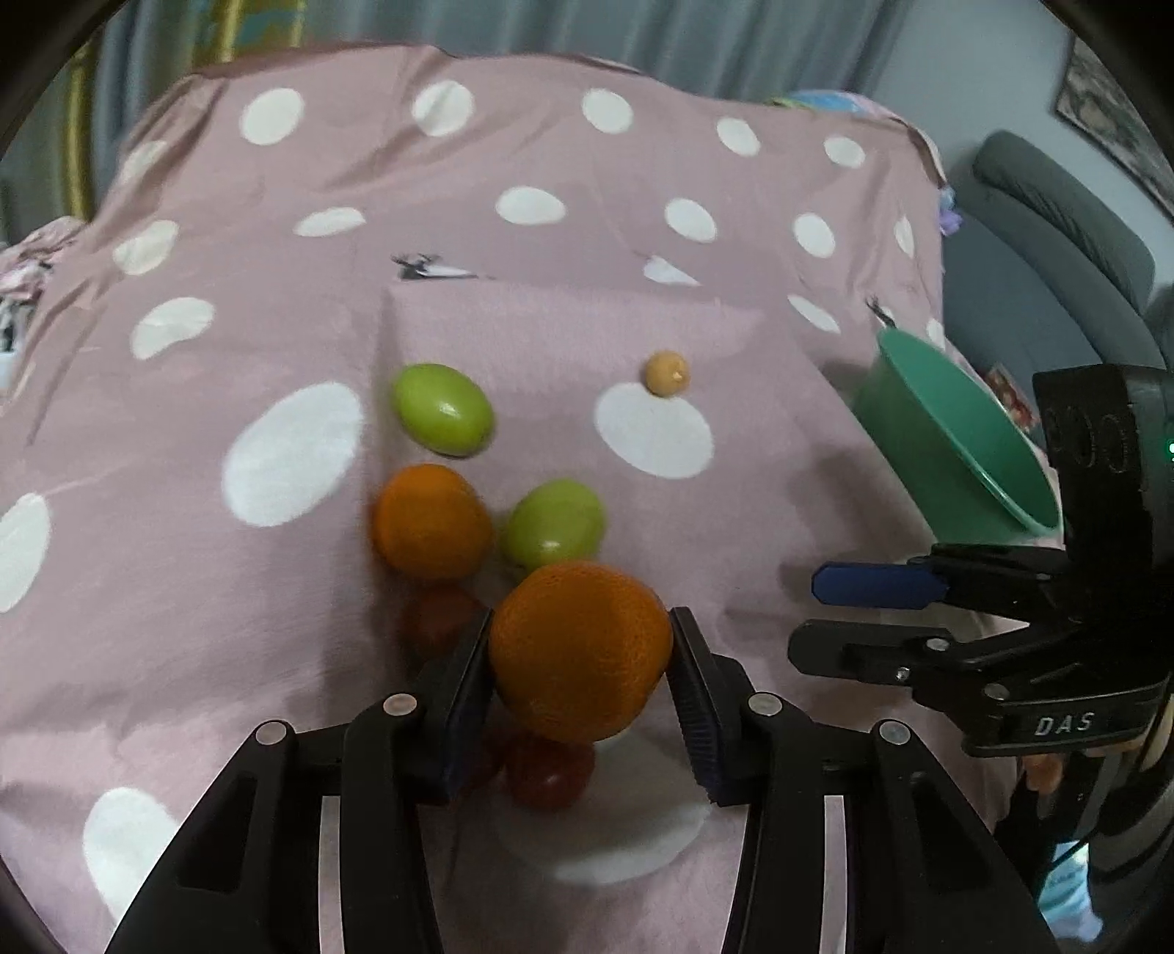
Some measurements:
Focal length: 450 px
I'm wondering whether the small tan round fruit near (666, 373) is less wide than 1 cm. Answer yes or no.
no
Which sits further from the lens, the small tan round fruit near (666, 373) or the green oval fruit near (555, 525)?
the small tan round fruit
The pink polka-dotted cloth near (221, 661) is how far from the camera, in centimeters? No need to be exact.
11 cm
